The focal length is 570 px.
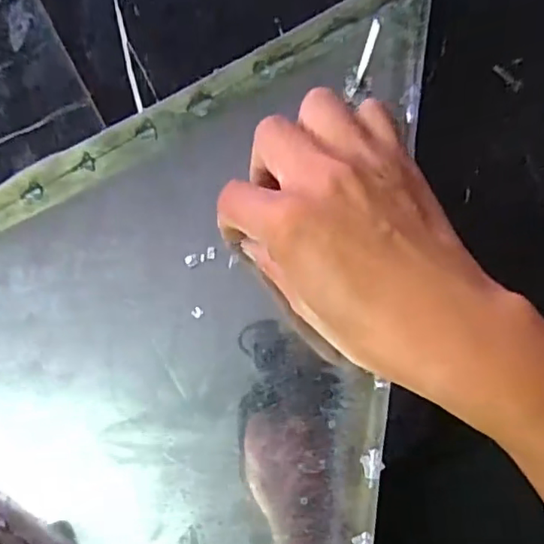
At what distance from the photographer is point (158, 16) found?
1.212 ft

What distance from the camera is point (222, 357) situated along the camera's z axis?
13.33 inches

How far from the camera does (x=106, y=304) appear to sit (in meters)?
0.340

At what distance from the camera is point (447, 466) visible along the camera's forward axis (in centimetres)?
41.6

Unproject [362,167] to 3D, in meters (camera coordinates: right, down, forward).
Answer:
(0.037, -0.041, 0.265)

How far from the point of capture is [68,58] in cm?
36.5

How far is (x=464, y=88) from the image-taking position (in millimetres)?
359

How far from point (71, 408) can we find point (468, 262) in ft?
0.785

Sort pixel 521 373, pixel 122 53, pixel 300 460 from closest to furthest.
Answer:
pixel 521 373 → pixel 300 460 → pixel 122 53

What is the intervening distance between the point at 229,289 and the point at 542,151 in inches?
7.49

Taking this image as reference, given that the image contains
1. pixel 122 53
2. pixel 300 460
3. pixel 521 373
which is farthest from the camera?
pixel 122 53

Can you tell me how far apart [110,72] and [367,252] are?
20.8cm

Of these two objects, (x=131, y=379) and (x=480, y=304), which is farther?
(x=131, y=379)

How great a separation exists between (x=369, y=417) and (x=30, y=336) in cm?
21.3

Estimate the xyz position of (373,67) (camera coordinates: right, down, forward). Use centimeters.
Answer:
(5.5, -10.9, 36.3)

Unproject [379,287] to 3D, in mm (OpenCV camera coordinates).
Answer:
(44, 10, 248)

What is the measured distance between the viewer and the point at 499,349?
0.245 metres

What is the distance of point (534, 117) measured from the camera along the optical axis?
14.11 inches

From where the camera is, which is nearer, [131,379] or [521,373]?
[521,373]

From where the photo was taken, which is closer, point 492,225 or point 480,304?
point 480,304

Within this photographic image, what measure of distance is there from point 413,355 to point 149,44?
243mm

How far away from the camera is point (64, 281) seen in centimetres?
34.4

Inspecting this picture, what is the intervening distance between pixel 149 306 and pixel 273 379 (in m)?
0.087
